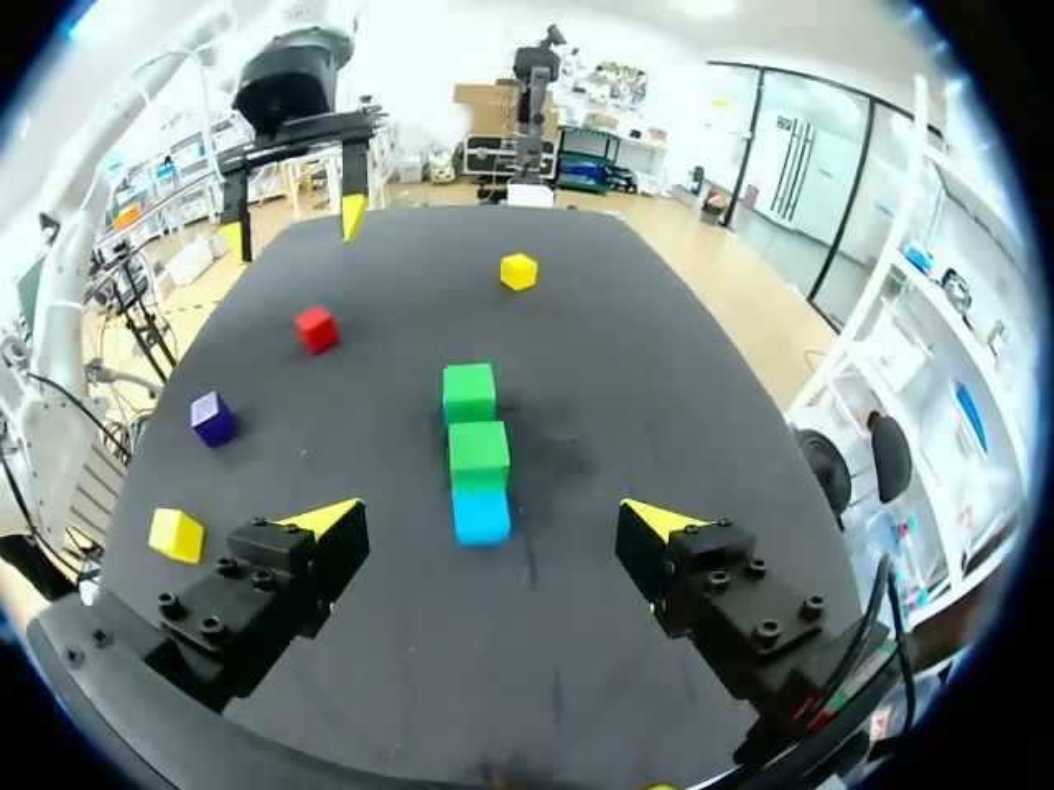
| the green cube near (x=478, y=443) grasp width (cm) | 3.0 |
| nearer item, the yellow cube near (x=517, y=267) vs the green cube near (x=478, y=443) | green cube |
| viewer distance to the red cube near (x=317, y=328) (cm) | 29.0 |
